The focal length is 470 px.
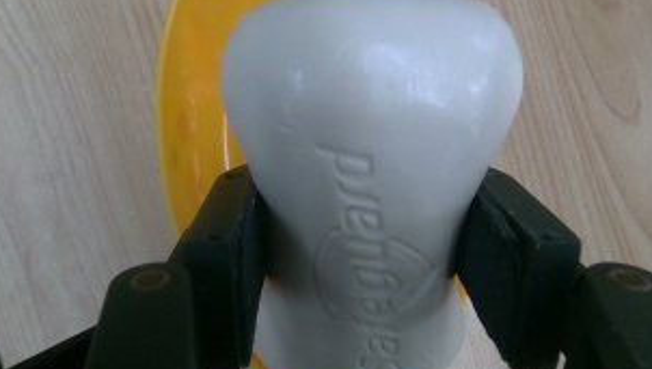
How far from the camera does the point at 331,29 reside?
74 millimetres

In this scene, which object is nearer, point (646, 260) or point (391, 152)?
point (391, 152)

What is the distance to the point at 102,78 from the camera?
163 millimetres

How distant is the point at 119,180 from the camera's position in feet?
0.547

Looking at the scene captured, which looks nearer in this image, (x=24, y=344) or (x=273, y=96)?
(x=273, y=96)

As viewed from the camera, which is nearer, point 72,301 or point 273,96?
point 273,96

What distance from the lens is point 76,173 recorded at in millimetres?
166

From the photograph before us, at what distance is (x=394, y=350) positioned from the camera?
9.1 centimetres

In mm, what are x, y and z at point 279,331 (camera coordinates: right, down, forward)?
(-9, 30, 96)

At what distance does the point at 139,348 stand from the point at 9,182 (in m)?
0.142

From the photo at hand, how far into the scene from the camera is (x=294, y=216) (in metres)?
0.085

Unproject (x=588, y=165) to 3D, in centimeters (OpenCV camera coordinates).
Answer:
(9.9, -0.7, 17.8)

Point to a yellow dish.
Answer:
[191,121]

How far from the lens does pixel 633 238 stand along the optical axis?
0.596 feet

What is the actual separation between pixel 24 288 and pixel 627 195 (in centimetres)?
22.7

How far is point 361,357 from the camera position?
0.092 meters

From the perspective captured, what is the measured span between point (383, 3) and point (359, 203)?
0.033 meters

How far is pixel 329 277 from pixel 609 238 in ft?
0.472
